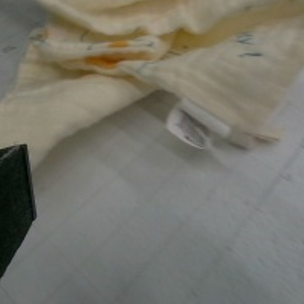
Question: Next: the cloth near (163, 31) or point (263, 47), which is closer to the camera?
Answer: Point (263, 47).

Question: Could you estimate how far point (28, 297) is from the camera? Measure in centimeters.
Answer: 12.4 centimeters.

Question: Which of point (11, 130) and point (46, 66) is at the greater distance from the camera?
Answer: Point (46, 66).

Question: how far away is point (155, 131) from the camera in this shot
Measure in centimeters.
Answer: 17.4 centimeters.

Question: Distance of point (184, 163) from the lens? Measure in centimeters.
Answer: 16.2 centimeters.

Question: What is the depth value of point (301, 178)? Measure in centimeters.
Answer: 15.8 centimeters.

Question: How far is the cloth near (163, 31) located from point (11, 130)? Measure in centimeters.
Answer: 9.7 centimeters.

